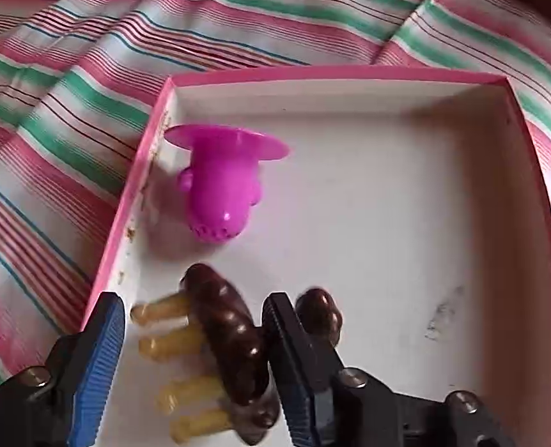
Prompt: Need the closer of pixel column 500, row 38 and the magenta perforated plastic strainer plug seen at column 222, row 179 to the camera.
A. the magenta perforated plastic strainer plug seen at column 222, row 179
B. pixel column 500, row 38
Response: A

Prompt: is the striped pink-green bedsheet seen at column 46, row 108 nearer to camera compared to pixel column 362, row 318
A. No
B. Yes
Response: A

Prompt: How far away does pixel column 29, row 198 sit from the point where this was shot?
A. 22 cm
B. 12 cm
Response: A

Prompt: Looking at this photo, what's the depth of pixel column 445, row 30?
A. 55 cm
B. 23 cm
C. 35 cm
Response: B

